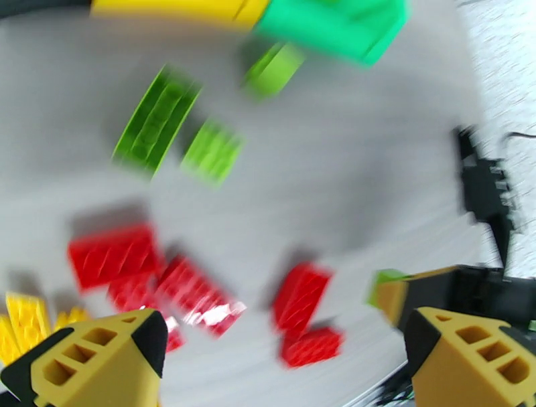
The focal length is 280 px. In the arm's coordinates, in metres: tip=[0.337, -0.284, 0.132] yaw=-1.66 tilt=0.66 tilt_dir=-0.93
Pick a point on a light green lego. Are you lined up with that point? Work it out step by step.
Light green lego: at (170, 98)
Going straight down, the gripper lands at: (192, 255)
Offset right in the picture ≈ -0.021 m
Offset up in the picture ≈ 0.108 m
Picture right, in the arm's axes = (cos(yaw), sin(yaw)) = (cos(-1.66), sin(-1.66)) = (-0.089, -0.996)
Picture up, in the arm's axes = (-sin(yaw), cos(yaw)) = (0.996, -0.089)
Move = offset right · picture right + offset up · picture up = -0.021 · (-0.089, -0.996) + 0.108 · (0.996, -0.089) = (0.109, 0.011) m
Goal = tip + move = (0.337, -0.284) + (0.109, 0.011) = (0.446, -0.273) m
Distance to move = √(0.109² + 0.011²) = 0.110 m
Lined up (within 0.02 m)? 0.110 ≥ 0.02, so no
